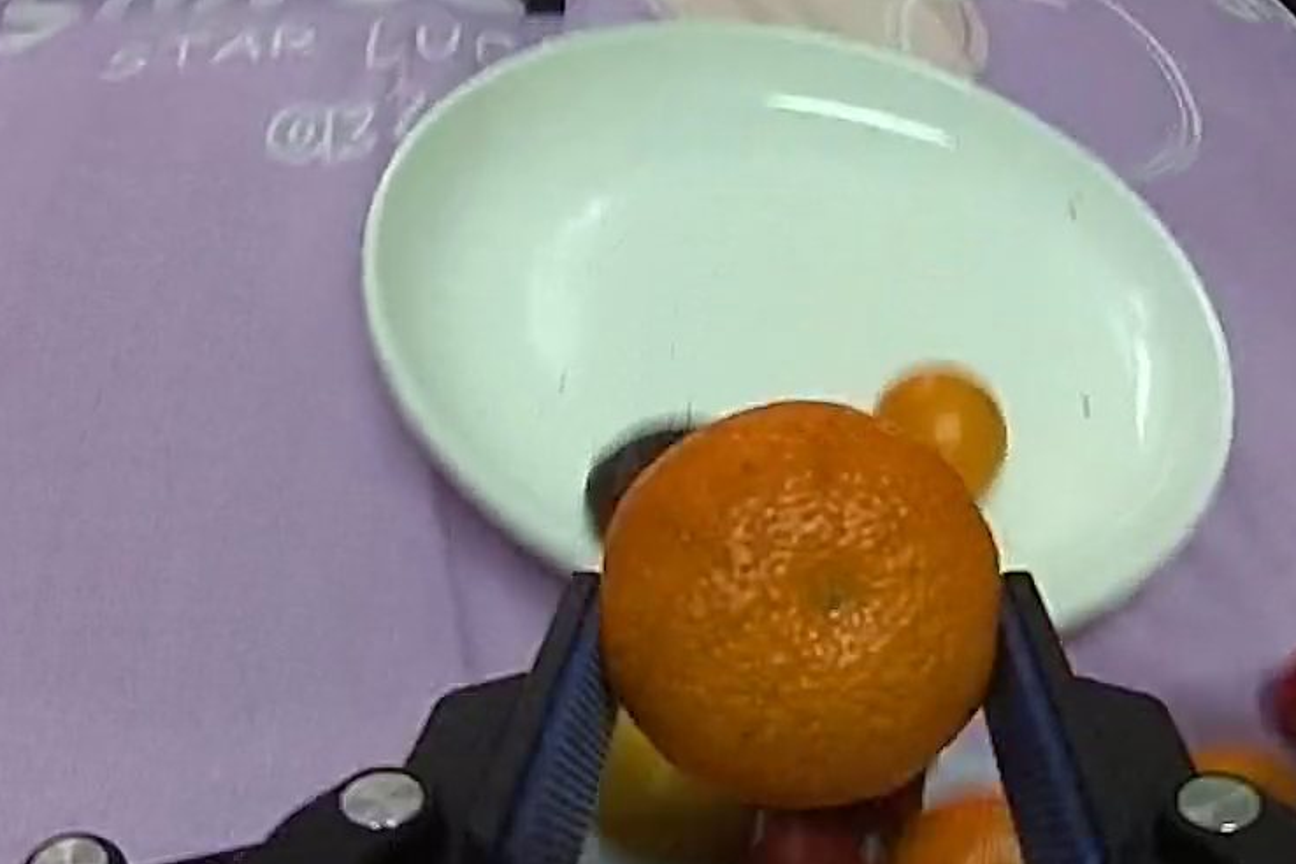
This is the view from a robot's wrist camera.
Operator: For my lab report, what is the width of the small orange fruit seen at (799, 575)? I need it in centimetres.
Robot: Around 4.1 cm
Operator: Q: distance between the white plate seen at (634, 227) and the small orange fruit seen at (799, 575)? I need it in centimetres.
Robot: Around 24.8 cm
Operator: Order the white plate seen at (634, 227) and the small orange fruit seen at (799, 575) by distance to the camera: which is closest?
Robot: The small orange fruit
